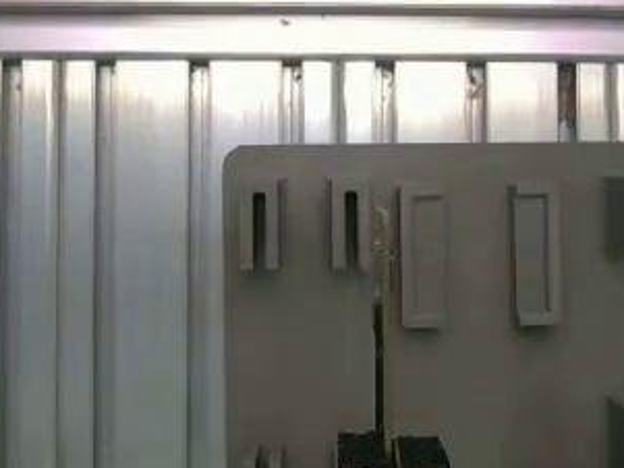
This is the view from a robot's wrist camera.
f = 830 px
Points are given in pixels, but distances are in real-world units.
direct distance pixel (401, 375)–pixel (616, 185) ... 11.9 centimeters.
pixel (616, 185) depth from viewpoint ... 33.2 centimeters.
measured depth of pixel (243, 239) ... 32.5 centimeters.
pixel (112, 429) camera depth ... 36.0 centimeters.
real distance pixel (282, 17) to pixel (112, 429) ... 19.0 centimeters.
